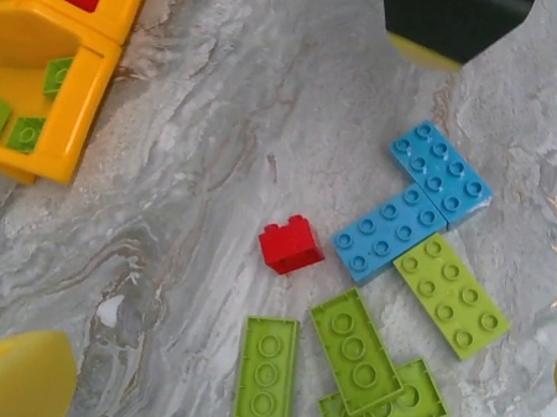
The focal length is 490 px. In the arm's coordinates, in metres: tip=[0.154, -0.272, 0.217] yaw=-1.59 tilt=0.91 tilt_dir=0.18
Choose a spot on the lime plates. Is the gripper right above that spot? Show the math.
Lime plates: pixel (357, 350)
Going straight down, the gripper lands at: (402, 387)
Offset right in the picture ≈ -0.023 m
Offset up in the picture ≈ 0.019 m
Picture right, in the arm's axes = (cos(yaw), sin(yaw)) = (cos(-1.59), sin(-1.59)) = (-0.019, -1.000)
Picture up, in the arm's axes = (-sin(yaw), cos(yaw)) = (1.000, -0.019)
Move = offset right · picture right + offset up · picture up = -0.023 · (-0.019, -1.000) + 0.019 · (1.000, -0.019) = (0.019, 0.023) m
Goal = tip + move = (0.154, -0.272) + (0.019, 0.023) = (0.173, -0.249) m
Length of the move = √(0.019² + 0.023²) = 0.030 m
Lined up (within 0.02 m)? 0.030 ≥ 0.02, so no
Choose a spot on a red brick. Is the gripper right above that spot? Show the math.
Red brick: pixel (291, 244)
Going straight down, the gripper lands at: (402, 387)
Offset right in the picture ≈ -0.056 m
Offset up in the picture ≈ 0.077 m
Picture right, in the arm's axes = (cos(yaw), sin(yaw)) = (cos(-1.59), sin(-1.59)) = (-0.019, -1.000)
Picture up, in the arm's axes = (-sin(yaw), cos(yaw)) = (1.000, -0.019)
Move = offset right · picture right + offset up · picture up = -0.056 · (-0.019, -1.000) + 0.077 · (1.000, -0.019) = (0.078, 0.055) m
Goal = tip + move = (0.154, -0.272) + (0.078, 0.055) = (0.232, -0.217) m
Length of the move = √(0.078² + 0.055²) = 0.095 m
Lined up (within 0.02 m)? 0.095 ≥ 0.02, so no
